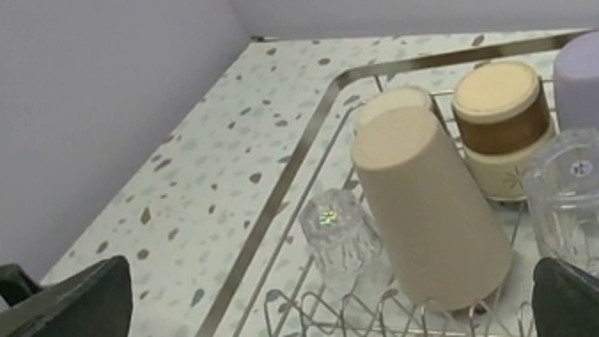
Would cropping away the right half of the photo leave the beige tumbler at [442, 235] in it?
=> no
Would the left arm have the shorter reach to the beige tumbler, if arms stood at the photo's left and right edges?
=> no
